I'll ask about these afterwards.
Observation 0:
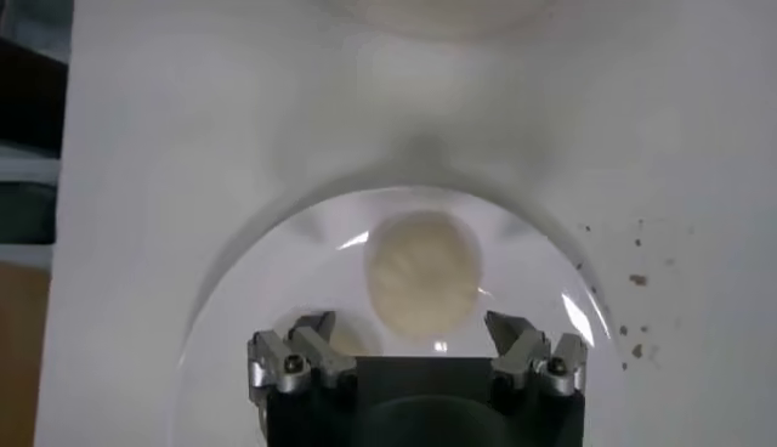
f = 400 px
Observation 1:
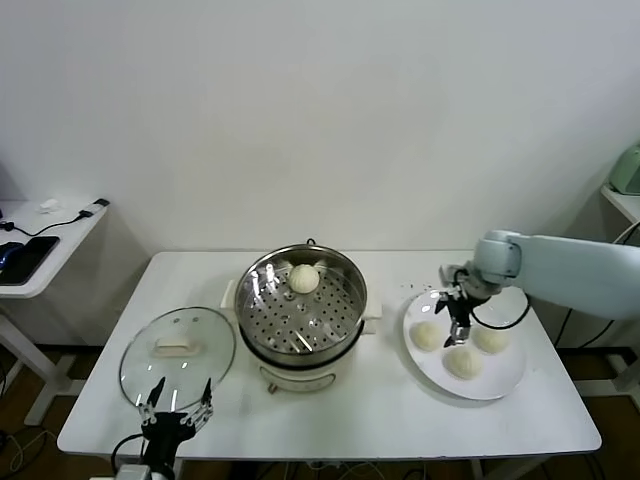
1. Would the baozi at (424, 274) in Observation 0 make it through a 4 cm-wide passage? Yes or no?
no
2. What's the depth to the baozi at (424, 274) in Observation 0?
30 cm
